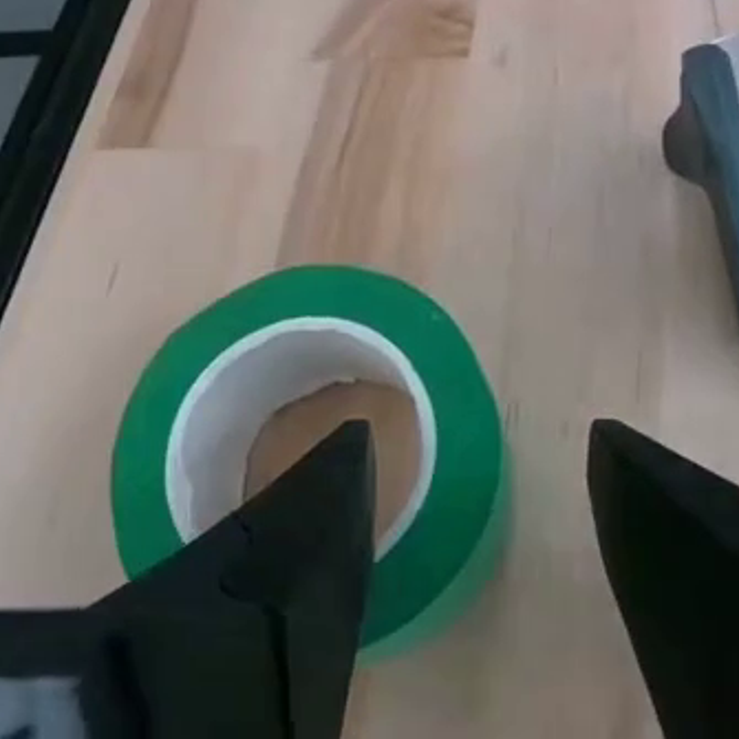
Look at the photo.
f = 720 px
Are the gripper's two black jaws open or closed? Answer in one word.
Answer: Open
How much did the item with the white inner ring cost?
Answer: The photo can't show what it cost, so I can't tell.
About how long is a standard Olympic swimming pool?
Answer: A standard Olympic swimming pool is about 50 metres long.
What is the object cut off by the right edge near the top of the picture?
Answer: It is a dark blue-grey object with a rounded dark bump on its left side, but it is only partly in view.
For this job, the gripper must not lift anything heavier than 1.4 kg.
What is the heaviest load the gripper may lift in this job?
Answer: The heaviest load it may lift is 1.4 kg.
